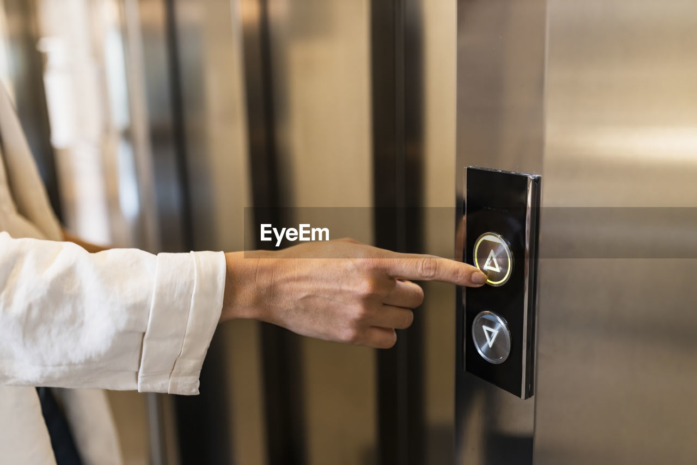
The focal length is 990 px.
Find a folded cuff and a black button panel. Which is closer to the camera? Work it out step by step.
Folded cuff: pixel (181, 320), depth ≈ 88.3 cm
Black button panel: pixel (505, 273), depth ≈ 77.7 cm
Compare the depths: 77.7 < 88.3
Closer to the camera: black button panel
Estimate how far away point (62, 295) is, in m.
0.866
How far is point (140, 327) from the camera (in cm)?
87.5
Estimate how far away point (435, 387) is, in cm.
121.9
